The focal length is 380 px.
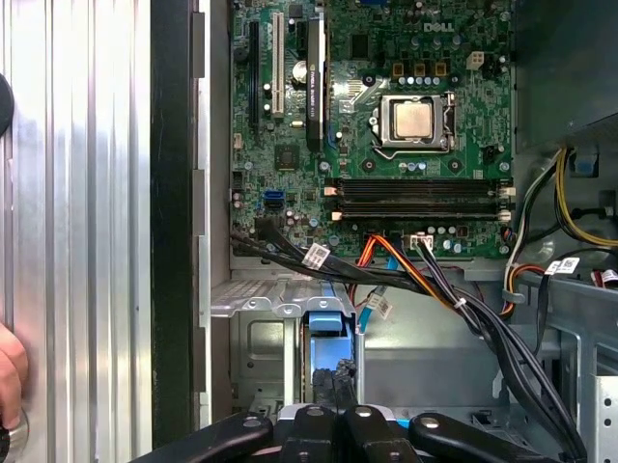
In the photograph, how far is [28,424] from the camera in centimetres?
35.5

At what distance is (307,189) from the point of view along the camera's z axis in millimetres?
332

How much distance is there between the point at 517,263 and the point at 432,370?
12.3 centimetres

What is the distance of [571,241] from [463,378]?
0.513 ft

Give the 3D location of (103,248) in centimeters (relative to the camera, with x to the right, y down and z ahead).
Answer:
(-19.2, 1.2, 35.4)

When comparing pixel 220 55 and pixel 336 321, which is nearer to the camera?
pixel 336 321

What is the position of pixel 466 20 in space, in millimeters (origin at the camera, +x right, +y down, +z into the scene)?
(138, -188, 330)

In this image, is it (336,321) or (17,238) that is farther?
(17,238)

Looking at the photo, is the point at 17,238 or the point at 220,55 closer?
the point at 220,55

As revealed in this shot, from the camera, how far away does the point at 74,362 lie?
1.167ft

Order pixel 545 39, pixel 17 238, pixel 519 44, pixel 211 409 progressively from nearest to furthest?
pixel 211 409
pixel 545 39
pixel 519 44
pixel 17 238

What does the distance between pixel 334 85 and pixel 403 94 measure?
0.197ft

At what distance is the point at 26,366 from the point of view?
13.91 inches

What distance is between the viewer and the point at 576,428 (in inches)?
8.96

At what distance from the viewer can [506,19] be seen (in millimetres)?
330

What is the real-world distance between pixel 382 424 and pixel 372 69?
303 millimetres

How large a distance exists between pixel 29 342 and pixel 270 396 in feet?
0.763

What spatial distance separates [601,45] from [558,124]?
5.6 centimetres

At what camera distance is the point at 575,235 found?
300mm

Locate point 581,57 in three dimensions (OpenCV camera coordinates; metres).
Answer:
(0.185, -0.121, 0.256)

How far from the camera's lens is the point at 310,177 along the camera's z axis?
33.3cm

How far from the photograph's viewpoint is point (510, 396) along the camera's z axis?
291 mm

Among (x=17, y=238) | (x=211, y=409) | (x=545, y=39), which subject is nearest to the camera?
(x=211, y=409)
